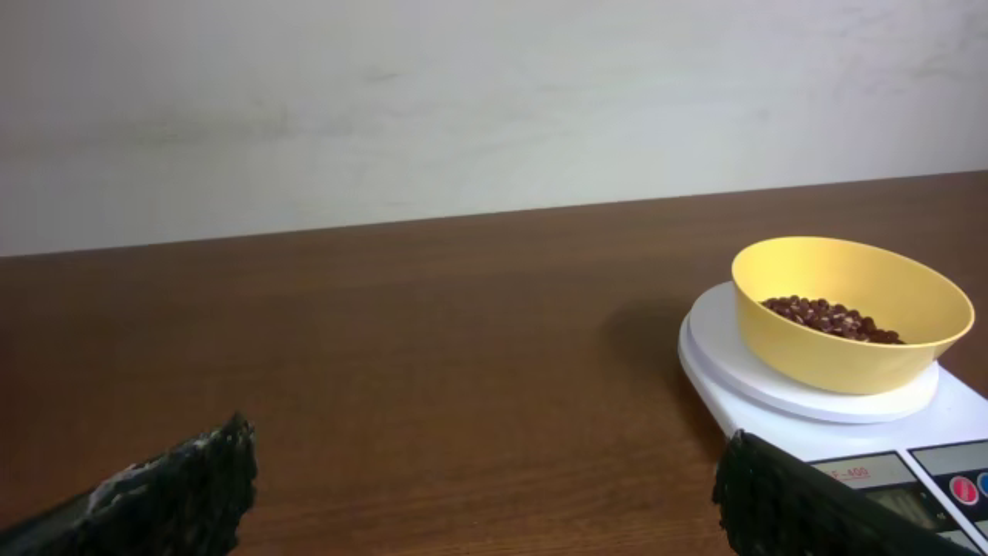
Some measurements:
The fingertips would draw even with the pale yellow bowl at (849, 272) after a forward move of 23.3 centimetres.
The fingertips would draw even with the scale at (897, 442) after a forward move of 13.2 centimetres.
Horizontally, the pale yellow bowl is offset from the gripper to the right.
I need to move sideways to line up with the scale, and the move is 21.9 centimetres right.
